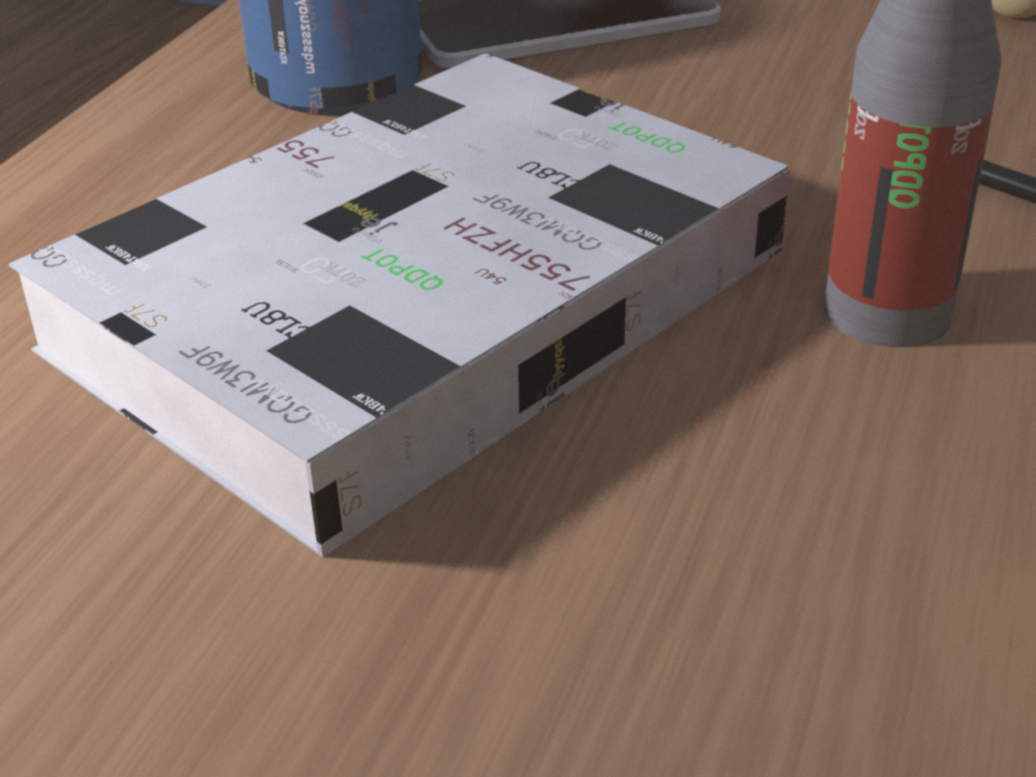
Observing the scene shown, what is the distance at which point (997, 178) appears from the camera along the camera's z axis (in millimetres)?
566

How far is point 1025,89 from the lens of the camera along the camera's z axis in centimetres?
64.6

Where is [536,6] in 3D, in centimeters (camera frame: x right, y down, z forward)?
(0.9, -19.0, 71.5)

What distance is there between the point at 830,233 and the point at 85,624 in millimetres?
309

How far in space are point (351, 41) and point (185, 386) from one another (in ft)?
0.792

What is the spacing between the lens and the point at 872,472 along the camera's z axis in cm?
43.4

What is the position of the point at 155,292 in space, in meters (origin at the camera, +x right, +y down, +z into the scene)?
(-0.115, -0.031, 0.459)

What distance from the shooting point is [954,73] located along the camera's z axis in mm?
429

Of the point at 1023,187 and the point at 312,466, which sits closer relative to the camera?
the point at 312,466

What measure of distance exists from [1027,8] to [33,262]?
482mm

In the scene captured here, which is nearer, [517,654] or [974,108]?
[517,654]

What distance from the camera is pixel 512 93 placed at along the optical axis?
0.572m

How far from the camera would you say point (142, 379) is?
17.57 inches

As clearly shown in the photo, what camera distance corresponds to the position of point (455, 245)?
1.568ft

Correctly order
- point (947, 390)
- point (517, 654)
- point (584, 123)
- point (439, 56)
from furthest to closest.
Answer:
1. point (439, 56)
2. point (584, 123)
3. point (947, 390)
4. point (517, 654)

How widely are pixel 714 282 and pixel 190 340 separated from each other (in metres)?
0.186

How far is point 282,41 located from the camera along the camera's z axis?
2.024 ft
